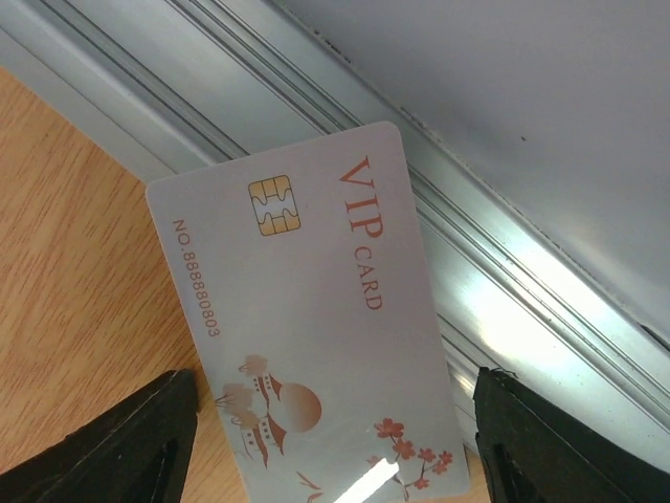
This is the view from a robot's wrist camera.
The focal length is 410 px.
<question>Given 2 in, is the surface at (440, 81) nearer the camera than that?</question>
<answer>No.</answer>
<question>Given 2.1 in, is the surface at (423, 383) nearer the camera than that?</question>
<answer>No.</answer>
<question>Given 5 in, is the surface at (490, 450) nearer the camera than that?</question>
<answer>Yes.</answer>
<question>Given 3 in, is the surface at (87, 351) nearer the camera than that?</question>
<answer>No.</answer>
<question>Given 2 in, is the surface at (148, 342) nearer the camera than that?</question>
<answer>No.</answer>
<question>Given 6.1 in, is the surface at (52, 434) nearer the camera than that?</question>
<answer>Yes.</answer>
